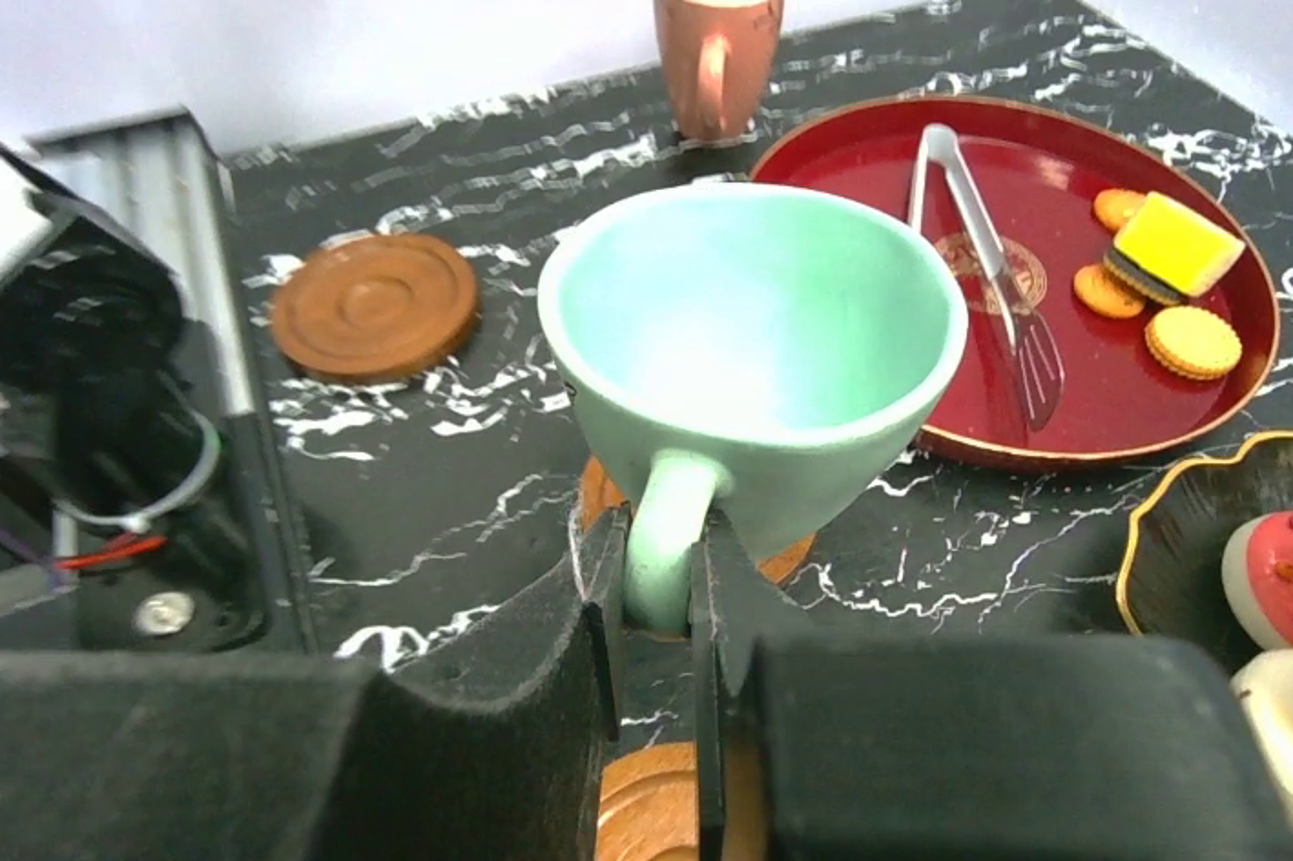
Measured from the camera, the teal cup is 19.8 cm away.
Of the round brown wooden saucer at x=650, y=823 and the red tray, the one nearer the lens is the round brown wooden saucer.
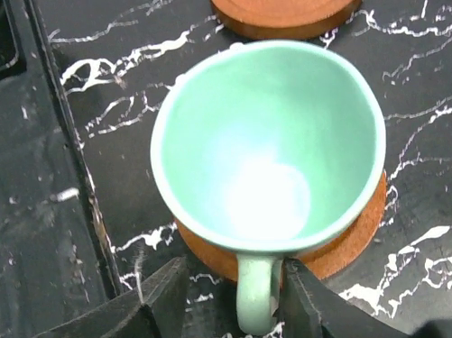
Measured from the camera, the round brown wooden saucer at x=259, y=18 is 24.9 cm away.
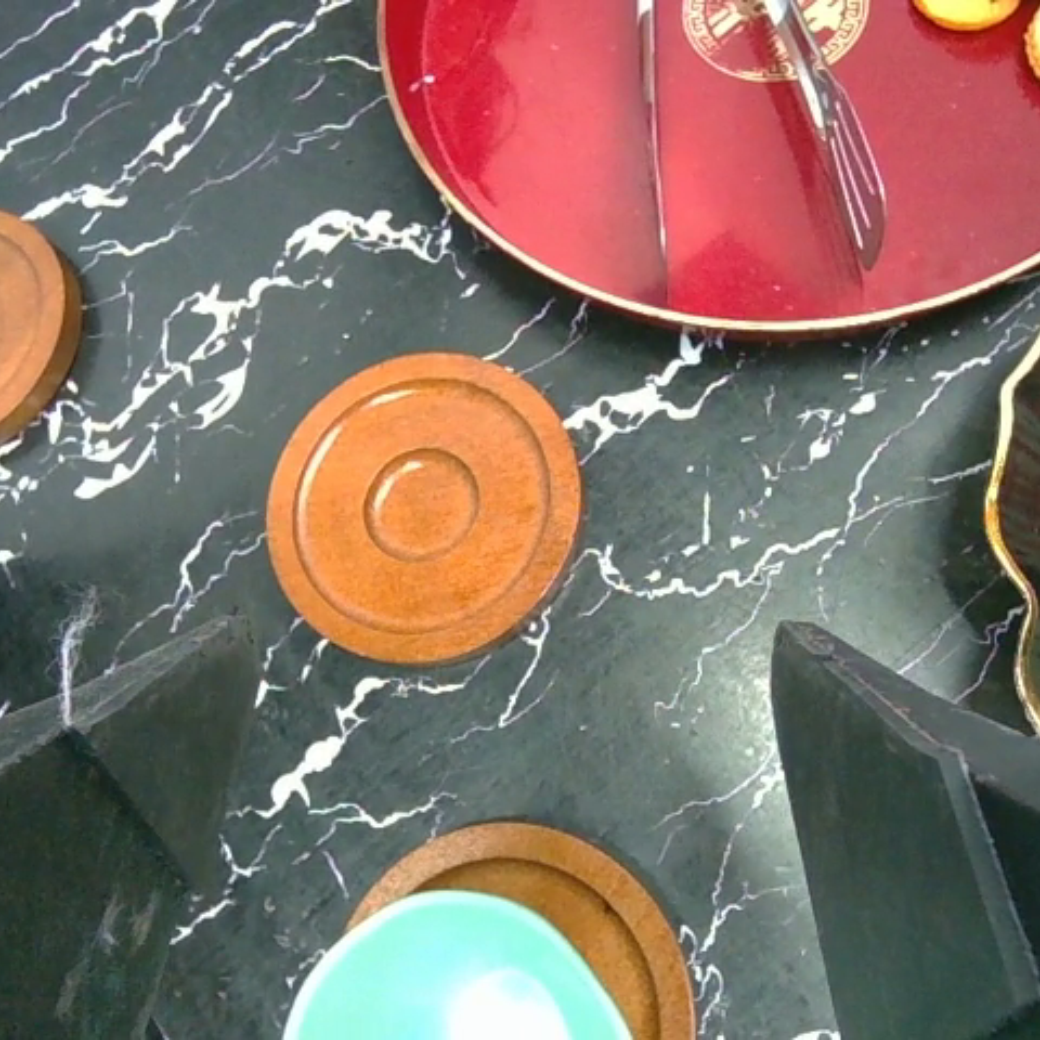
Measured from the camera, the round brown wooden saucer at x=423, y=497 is 32.2 cm away.
